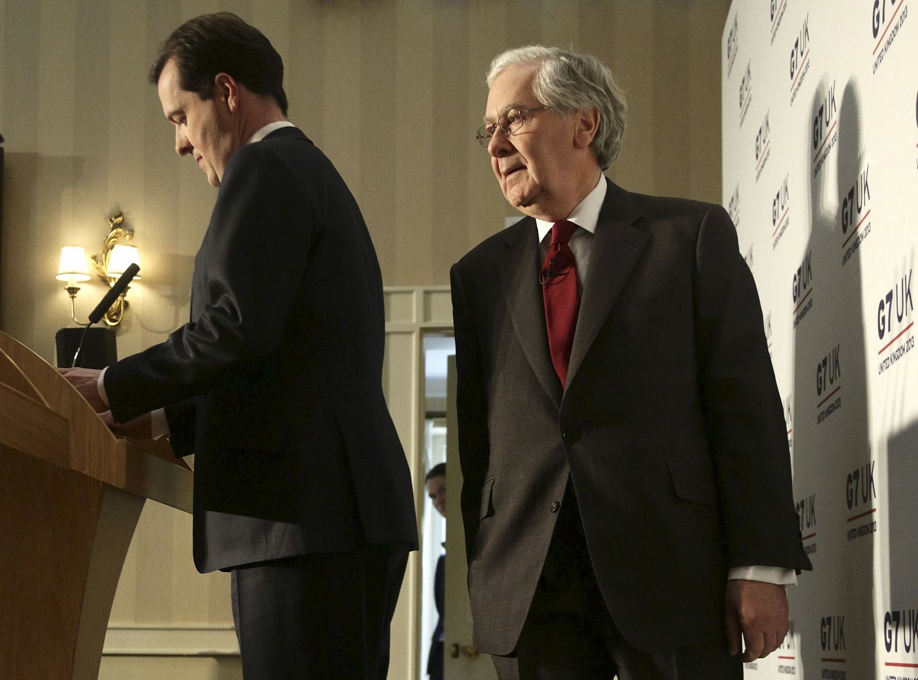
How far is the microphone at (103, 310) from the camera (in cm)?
381.0
